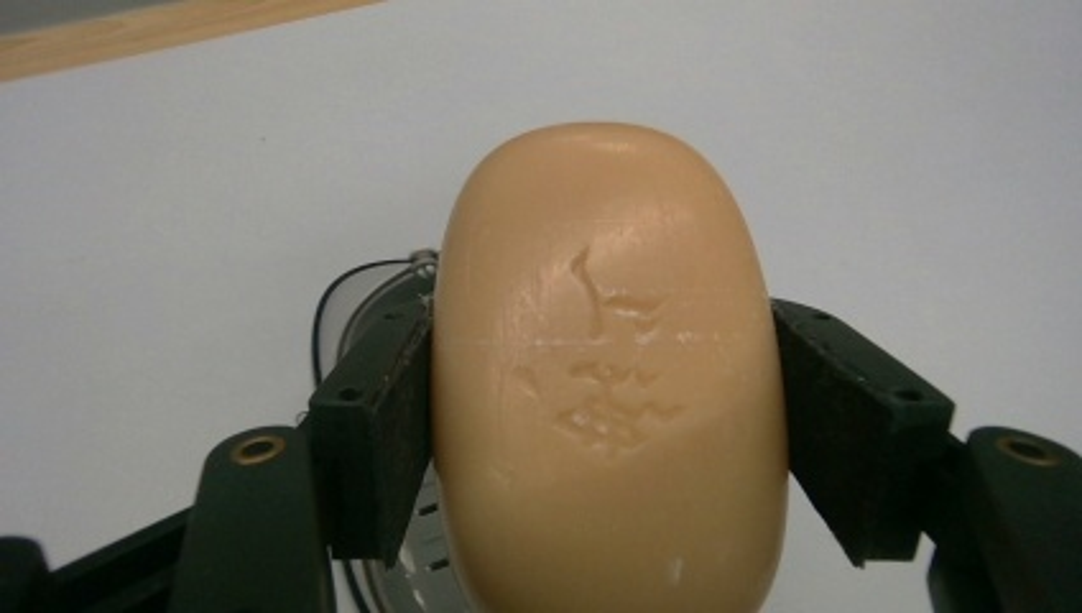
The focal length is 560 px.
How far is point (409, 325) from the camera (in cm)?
8.7
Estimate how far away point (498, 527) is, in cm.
7.3
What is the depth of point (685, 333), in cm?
7.8
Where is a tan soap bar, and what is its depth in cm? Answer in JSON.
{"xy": [611, 412], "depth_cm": 7.4}
